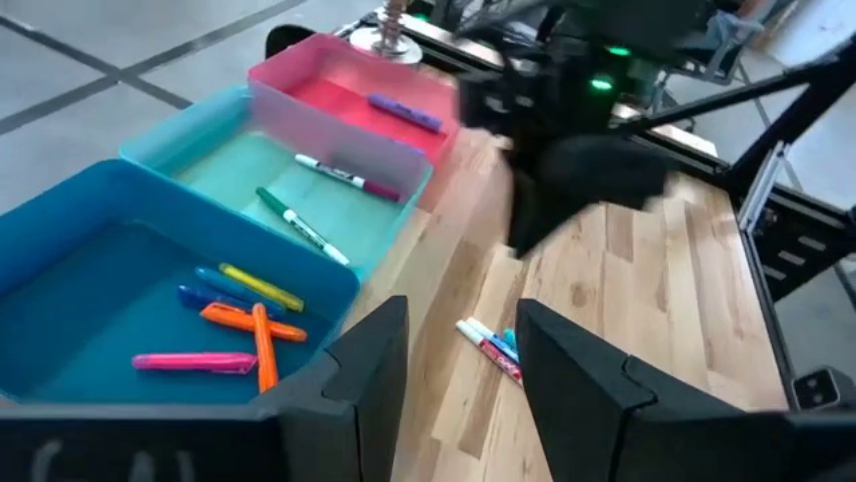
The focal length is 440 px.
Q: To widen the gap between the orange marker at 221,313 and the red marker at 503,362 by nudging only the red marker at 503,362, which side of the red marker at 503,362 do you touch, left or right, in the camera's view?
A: left
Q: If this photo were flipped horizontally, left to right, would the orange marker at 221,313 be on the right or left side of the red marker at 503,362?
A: right
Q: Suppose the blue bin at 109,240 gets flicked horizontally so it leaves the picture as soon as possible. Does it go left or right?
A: left
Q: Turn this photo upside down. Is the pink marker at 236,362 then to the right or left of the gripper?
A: right
